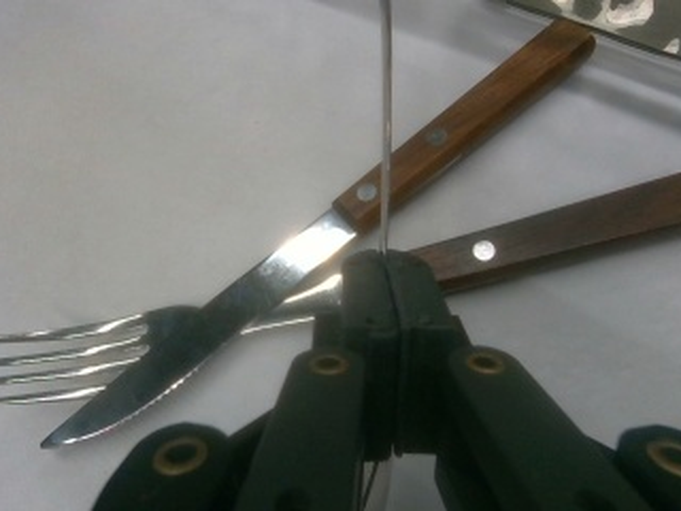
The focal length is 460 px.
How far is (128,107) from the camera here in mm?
179

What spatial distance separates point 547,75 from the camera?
0.142 meters

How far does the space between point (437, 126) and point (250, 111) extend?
0.069 meters

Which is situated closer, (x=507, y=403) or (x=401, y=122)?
(x=507, y=403)

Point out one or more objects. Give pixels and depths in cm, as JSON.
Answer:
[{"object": "wooden-handled knife", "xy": [443, 133], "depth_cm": 14.1}, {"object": "spoon", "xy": [386, 101], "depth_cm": 15.9}, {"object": "wooden-handled fork", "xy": [579, 222], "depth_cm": 12.5}]

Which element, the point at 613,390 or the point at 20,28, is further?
the point at 20,28

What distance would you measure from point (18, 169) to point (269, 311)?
122 mm

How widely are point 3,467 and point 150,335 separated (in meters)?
0.057

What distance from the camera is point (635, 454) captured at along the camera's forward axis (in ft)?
0.178

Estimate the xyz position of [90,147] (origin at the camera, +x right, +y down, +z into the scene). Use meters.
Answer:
(-0.095, -0.041, 0.175)

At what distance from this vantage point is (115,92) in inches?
7.21

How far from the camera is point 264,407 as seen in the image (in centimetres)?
13.1

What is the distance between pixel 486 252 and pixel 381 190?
35 millimetres

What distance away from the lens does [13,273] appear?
6.31 inches

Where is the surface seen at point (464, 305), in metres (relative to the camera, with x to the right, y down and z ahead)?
(0.035, 0.014, 0.131)

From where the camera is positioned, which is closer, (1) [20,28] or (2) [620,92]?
(2) [620,92]

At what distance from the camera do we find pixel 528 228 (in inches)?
5.03

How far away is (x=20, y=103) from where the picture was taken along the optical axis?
190mm
